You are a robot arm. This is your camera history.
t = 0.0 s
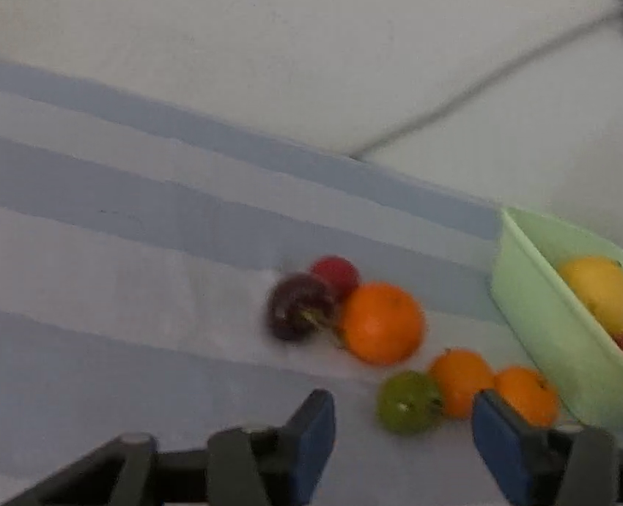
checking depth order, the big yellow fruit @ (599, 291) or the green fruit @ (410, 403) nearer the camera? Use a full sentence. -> Between the big yellow fruit @ (599, 291) and the green fruit @ (410, 403), the lens is nearest to the green fruit.
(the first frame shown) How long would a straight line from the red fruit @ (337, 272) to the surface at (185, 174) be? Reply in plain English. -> Straight-line distance, the red fruit @ (337, 272) to the surface at (185, 174): 11.4 centimeters.
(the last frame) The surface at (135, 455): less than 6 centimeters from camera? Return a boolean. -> False
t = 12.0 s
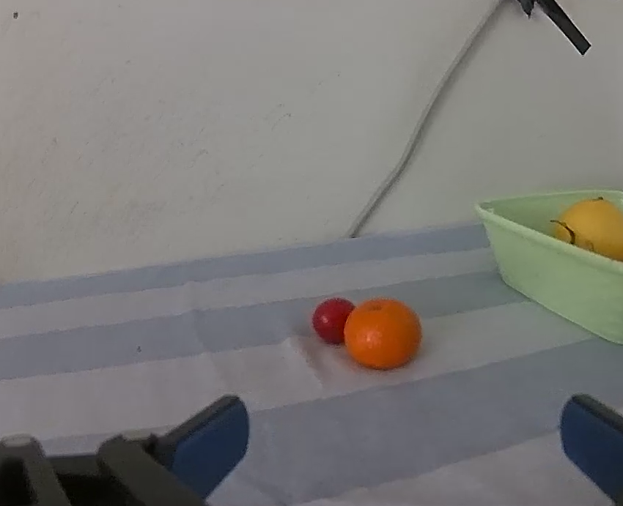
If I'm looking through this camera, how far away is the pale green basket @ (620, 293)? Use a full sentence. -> The z-distance from the camera to the pale green basket @ (620, 293) is 25.1 centimeters.
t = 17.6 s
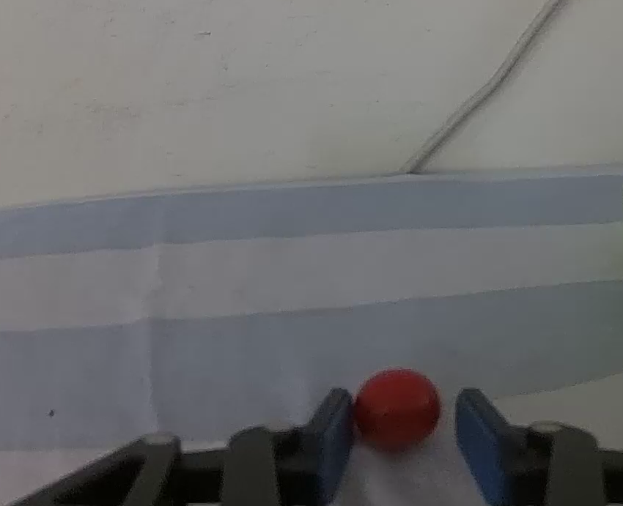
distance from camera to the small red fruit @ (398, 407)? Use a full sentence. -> From where the picture was taken, the small red fruit @ (398, 407) is about 14.5 centimeters away.
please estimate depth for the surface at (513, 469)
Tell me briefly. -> The surface at (513, 469) sits 9.0 centimeters from the camera.
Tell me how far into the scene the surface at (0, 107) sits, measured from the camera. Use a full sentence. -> From the viewpoint of this photo, the surface at (0, 107) is 26.1 centimeters away.
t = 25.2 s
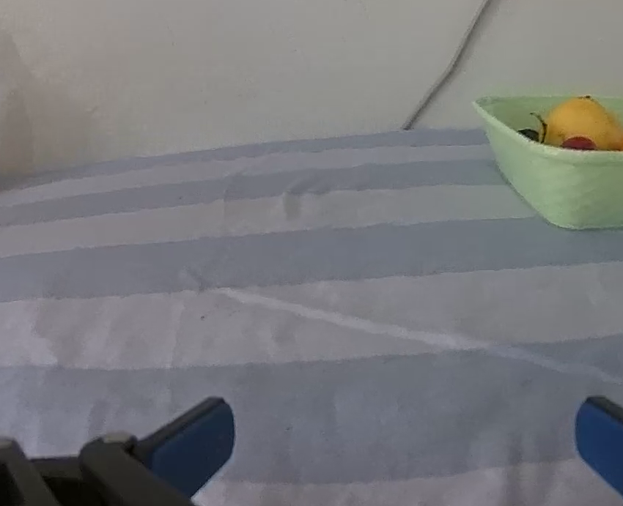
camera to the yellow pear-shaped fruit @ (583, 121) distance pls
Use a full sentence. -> Looking through the camera, the yellow pear-shaped fruit @ (583, 121) is about 33.0 centimeters away.
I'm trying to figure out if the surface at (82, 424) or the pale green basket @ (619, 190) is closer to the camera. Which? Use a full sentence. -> The surface at (82, 424) and the pale green basket @ (619, 190) differ in depth, and the closer of them is the surface at (82, 424).
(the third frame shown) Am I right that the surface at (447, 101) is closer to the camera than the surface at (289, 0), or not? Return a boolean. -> False
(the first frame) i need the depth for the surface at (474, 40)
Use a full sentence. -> Looking through the camera, the surface at (474, 40) is about 40.5 centimeters away.
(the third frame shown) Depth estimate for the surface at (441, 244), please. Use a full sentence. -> Along the camera's viewing axis, the surface at (441, 244) is 26.2 centimeters out.
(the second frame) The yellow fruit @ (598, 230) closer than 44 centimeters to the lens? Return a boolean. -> True
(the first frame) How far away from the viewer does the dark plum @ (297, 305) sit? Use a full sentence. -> The dark plum @ (297, 305) has a depth from the camera of 22.0 centimeters.
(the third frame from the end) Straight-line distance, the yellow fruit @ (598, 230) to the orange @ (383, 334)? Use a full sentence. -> The yellow fruit @ (598, 230) and the orange @ (383, 334) sit about 16.9 centimeters from each other.
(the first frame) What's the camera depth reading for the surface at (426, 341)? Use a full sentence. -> In camera coordinates, the surface at (426, 341) has a depth of 27.1 centimeters.
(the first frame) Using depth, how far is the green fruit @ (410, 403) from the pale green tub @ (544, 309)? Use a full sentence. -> The Euclidean distance from the green fruit @ (410, 403) to the pale green tub @ (544, 309) measures 13.2 centimeters.
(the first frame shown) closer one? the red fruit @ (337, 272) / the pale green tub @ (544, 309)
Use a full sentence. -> Measured from the camera, the closer of the red fruit @ (337, 272) and the pale green tub @ (544, 309) is the red fruit.
